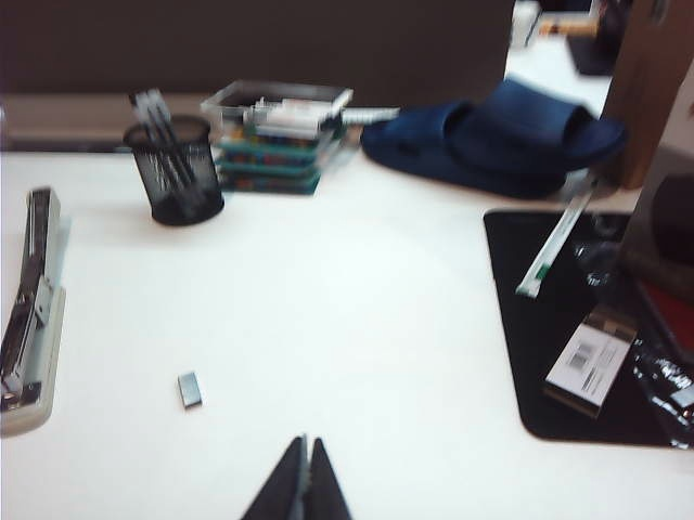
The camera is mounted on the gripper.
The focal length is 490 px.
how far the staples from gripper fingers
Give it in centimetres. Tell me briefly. Around 30.8 centimetres, I'd say.
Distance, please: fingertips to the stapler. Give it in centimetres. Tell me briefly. It's 41.2 centimetres.
